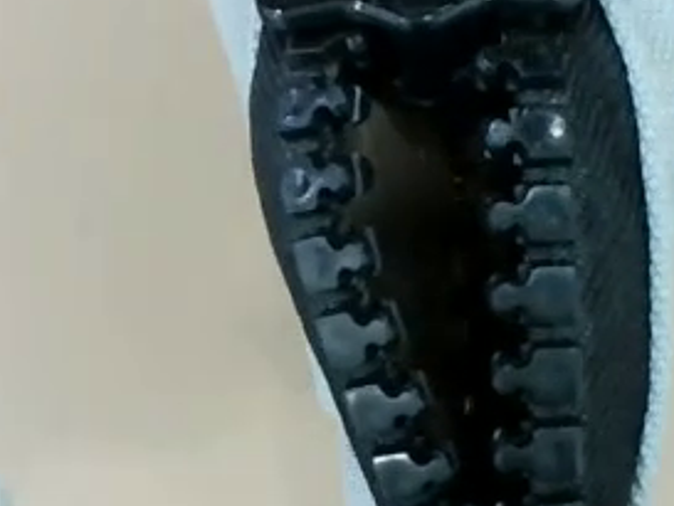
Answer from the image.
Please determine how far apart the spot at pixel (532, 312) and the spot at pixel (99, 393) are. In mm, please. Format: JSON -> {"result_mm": 356}
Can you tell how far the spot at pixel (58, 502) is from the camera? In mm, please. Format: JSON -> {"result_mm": 445}
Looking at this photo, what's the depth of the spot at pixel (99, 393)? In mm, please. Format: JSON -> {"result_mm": 413}
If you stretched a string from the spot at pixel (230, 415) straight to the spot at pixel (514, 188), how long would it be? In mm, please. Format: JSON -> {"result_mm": 338}
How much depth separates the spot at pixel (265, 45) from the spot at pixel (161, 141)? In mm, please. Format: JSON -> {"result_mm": 258}
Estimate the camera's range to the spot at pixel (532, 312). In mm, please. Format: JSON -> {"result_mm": 89}
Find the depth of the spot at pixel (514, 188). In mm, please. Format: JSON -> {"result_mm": 90}
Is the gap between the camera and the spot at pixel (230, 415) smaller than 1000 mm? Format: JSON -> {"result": true}
